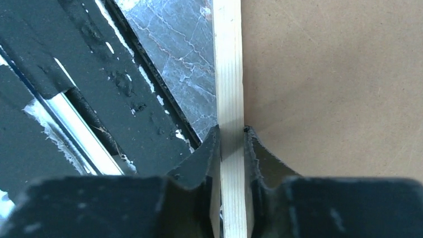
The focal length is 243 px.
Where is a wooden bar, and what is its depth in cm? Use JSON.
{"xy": [227, 53], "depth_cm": 13.7}
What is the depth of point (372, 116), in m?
0.163
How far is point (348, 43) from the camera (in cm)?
14.8
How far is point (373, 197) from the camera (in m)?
0.032
